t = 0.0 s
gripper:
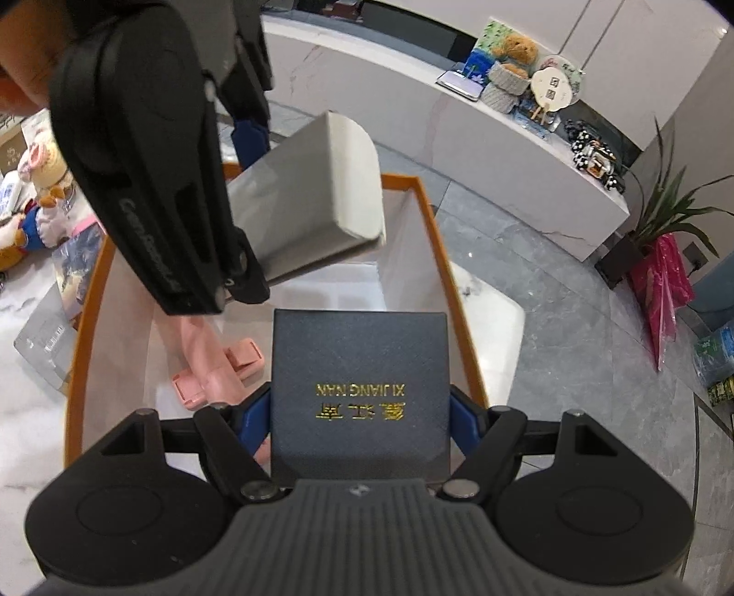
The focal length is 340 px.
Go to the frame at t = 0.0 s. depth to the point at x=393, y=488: 57 mm
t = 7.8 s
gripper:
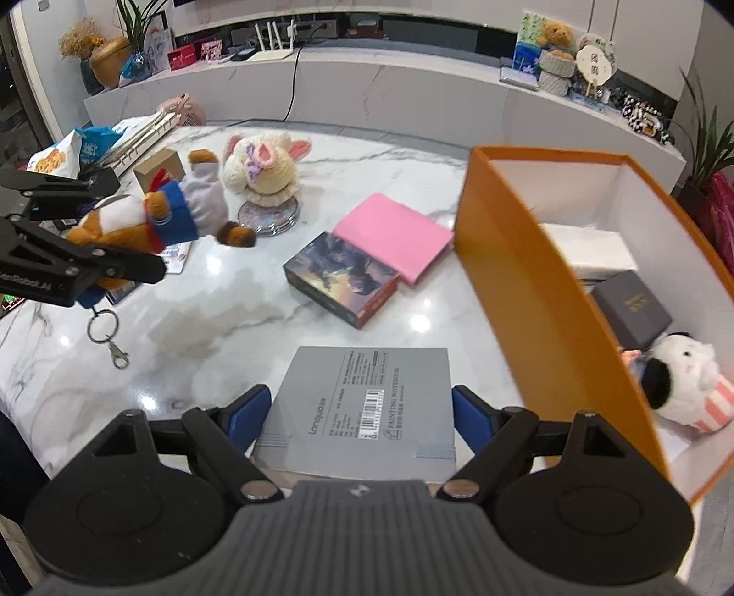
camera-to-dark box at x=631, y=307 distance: 247 mm
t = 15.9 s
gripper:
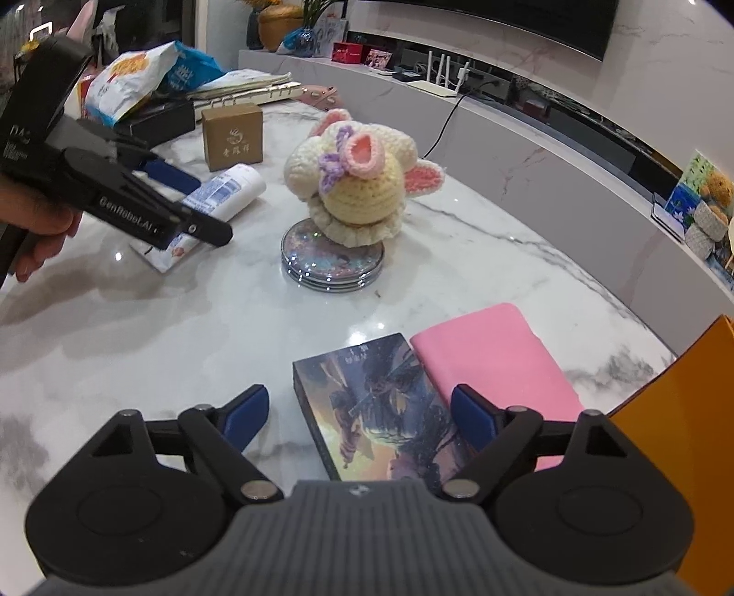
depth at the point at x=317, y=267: 209 mm
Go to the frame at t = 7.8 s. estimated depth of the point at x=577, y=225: 347 mm
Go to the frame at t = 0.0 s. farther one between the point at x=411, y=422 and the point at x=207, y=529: the point at x=411, y=422
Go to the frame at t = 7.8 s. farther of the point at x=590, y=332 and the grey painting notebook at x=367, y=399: the point at x=590, y=332
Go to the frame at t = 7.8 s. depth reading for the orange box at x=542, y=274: 195 mm
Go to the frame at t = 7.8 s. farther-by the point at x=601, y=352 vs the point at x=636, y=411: 25 mm
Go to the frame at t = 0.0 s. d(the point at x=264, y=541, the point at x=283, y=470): 70 mm
